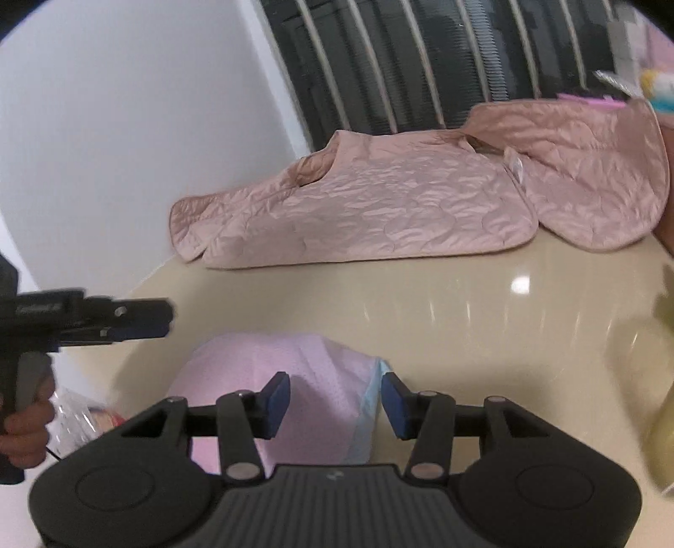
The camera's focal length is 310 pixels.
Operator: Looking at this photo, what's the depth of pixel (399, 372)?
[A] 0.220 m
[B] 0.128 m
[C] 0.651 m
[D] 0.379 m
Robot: A
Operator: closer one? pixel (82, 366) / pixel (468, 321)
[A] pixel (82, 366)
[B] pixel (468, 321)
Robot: B
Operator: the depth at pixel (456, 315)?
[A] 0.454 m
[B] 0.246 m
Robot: B
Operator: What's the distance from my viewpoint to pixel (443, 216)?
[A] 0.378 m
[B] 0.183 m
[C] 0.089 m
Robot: A
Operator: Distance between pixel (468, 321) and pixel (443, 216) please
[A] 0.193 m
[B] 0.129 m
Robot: A
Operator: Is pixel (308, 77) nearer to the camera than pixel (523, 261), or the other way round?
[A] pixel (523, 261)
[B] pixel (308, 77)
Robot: A
